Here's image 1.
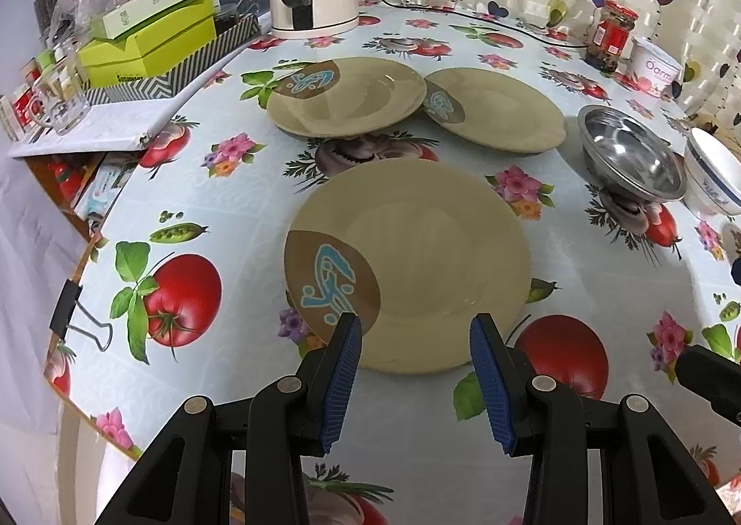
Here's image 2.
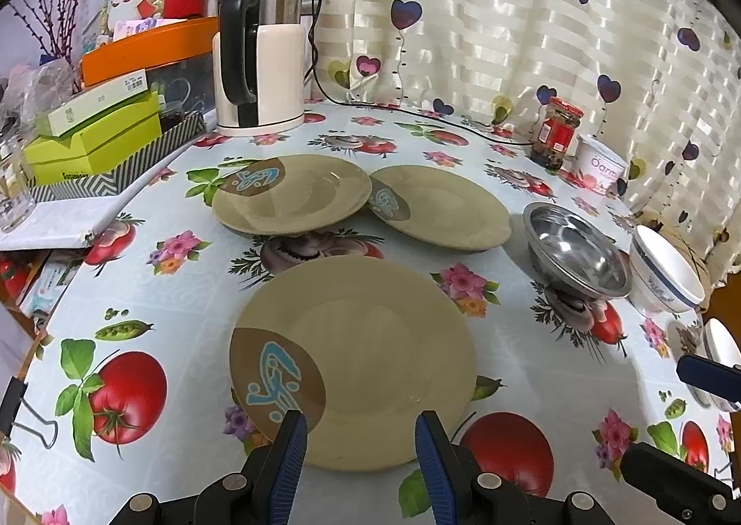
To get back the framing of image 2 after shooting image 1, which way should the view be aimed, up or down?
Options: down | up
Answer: up
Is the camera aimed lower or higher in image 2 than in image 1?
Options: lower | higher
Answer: higher
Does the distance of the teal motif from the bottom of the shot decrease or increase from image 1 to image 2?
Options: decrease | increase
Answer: decrease
